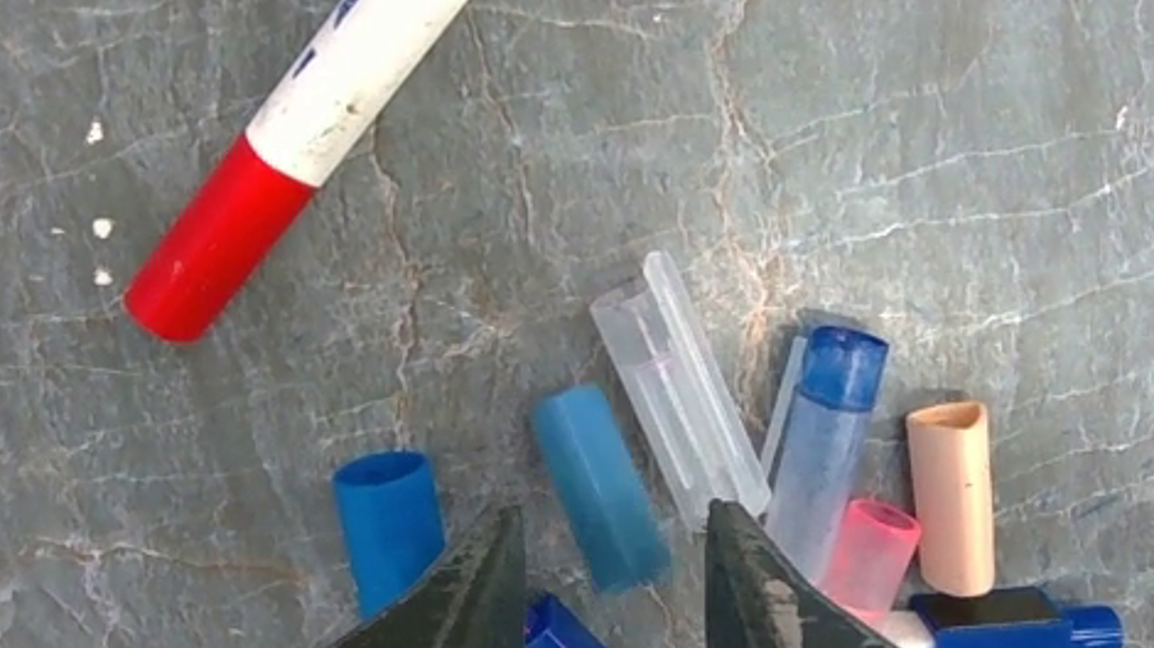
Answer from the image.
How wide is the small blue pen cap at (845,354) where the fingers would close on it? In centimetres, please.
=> Something like 1.2 cm.
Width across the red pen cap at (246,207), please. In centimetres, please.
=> Roughly 1.2 cm.
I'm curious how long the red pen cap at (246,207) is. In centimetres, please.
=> 3.0 cm end to end.
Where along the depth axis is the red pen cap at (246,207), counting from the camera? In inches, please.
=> Maybe 5.7 in.
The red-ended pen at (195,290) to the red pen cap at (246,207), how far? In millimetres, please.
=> Roughly 15 mm in a straight line.
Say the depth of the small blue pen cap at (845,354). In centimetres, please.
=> Estimated at 15.9 cm.
